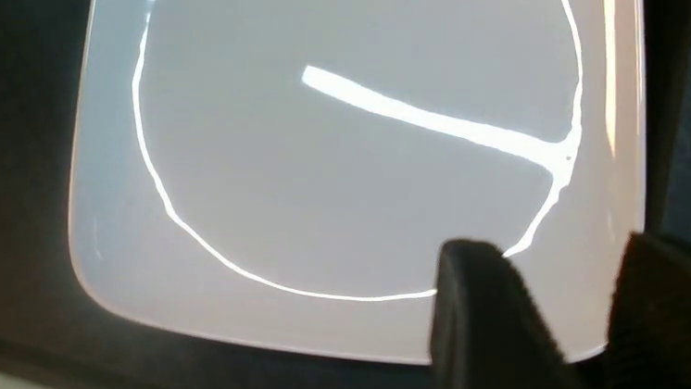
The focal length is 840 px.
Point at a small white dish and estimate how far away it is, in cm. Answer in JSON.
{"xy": [363, 81], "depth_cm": 38.2}
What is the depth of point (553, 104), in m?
0.375
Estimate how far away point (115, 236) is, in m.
0.364
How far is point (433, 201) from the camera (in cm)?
36.9
